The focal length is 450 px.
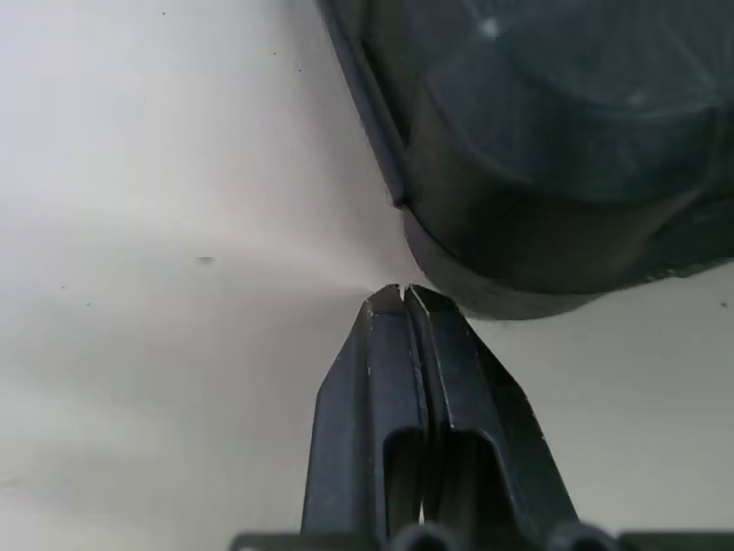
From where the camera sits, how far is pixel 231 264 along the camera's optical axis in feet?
0.339

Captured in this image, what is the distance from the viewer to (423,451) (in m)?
0.061

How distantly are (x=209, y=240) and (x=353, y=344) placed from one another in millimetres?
52

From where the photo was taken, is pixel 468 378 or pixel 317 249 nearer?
pixel 468 378

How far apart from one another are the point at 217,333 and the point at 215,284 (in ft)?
0.038

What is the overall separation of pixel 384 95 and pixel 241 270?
49mm

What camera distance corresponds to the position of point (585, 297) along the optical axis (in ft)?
0.289

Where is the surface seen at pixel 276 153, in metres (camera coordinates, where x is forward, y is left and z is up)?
(0.111, 0.022, 0.031)

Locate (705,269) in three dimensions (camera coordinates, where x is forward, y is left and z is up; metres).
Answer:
(0.087, -0.066, 0.002)

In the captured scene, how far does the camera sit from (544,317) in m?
0.093

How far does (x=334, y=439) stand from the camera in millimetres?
59

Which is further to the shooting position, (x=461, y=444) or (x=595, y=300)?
(x=595, y=300)

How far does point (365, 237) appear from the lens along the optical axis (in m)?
0.102

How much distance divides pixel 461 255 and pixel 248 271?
0.159 ft

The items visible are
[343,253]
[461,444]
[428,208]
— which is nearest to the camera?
[461,444]

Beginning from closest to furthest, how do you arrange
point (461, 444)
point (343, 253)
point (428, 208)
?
point (461, 444) → point (428, 208) → point (343, 253)

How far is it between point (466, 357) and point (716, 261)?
55 mm

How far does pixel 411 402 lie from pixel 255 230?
2.45 inches

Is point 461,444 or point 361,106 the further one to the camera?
point 361,106

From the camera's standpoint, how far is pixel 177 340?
0.098m

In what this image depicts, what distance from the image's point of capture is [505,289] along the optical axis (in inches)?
3.37

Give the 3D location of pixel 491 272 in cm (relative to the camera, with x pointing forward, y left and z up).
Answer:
(8.3, -2.3, 0.1)

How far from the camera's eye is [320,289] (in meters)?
0.103
